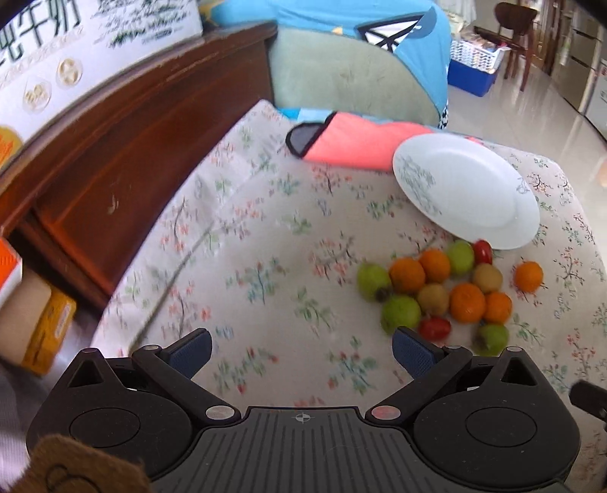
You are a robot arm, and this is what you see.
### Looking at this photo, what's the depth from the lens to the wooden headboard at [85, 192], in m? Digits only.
0.187

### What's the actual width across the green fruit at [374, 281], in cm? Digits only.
2.8

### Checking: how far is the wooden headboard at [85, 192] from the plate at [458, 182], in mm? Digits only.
403

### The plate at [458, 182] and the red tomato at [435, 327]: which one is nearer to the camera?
red tomato

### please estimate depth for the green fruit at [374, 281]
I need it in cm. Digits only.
22.0

